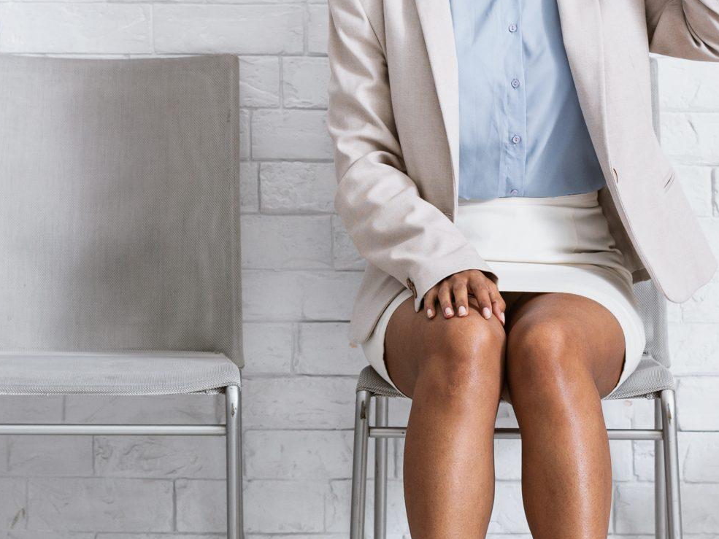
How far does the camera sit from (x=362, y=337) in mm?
1971

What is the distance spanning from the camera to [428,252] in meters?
1.80

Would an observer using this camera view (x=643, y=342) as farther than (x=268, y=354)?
No

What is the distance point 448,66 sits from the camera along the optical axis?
6.23ft

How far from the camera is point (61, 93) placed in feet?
7.43

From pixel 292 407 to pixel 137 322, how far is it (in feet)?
0.95

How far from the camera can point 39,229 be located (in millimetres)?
2237

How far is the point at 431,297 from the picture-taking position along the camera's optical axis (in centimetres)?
177

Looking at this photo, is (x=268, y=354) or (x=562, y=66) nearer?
(x=562, y=66)

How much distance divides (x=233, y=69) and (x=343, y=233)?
301mm

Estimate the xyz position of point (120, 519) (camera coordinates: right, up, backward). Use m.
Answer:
(-0.37, -0.38, -2.37)

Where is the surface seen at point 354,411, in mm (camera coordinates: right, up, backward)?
(-7, -202, -2196)

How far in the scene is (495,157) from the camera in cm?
193

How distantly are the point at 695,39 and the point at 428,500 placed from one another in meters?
0.72

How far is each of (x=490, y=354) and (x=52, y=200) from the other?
32.2 inches

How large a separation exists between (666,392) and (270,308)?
70 cm

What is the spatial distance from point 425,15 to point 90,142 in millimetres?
604

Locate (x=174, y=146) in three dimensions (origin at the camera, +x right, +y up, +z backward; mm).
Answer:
(-271, 181, -2249)

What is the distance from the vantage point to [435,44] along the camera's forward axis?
190 centimetres

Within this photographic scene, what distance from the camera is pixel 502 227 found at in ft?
6.30

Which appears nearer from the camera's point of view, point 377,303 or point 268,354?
point 377,303
